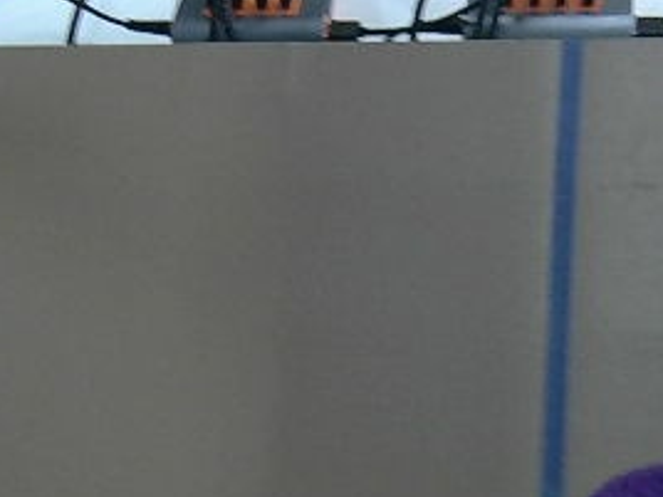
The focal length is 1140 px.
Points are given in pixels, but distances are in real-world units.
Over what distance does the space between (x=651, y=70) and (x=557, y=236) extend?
95 mm

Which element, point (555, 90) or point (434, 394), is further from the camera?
point (555, 90)

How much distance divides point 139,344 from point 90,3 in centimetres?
33.0

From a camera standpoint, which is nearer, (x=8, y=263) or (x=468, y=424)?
(x=468, y=424)

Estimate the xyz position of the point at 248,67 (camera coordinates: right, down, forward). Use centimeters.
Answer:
(-4.3, -9.3, 59.9)

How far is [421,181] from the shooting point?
1.792ft

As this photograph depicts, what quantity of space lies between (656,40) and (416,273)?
160mm

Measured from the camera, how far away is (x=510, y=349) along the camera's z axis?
0.499 metres

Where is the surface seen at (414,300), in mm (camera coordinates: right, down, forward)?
(38, 24, 520)

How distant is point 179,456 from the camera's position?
0.514m

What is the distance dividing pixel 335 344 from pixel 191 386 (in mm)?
70

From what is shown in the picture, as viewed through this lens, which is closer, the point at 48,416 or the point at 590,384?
the point at 590,384

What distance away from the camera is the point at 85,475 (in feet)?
1.710

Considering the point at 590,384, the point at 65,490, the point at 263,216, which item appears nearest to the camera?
the point at 590,384

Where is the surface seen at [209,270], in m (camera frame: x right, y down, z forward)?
(-0.059, 0.011, 0.552)

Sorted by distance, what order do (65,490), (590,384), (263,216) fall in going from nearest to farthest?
(590,384) < (65,490) < (263,216)

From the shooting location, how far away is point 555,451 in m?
0.475

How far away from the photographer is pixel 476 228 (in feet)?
1.734

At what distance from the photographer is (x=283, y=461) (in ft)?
1.645

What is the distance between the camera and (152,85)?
1.996 feet

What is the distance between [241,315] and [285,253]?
0.121 feet

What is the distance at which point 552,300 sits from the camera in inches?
19.87

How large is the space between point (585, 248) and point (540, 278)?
0.078 feet
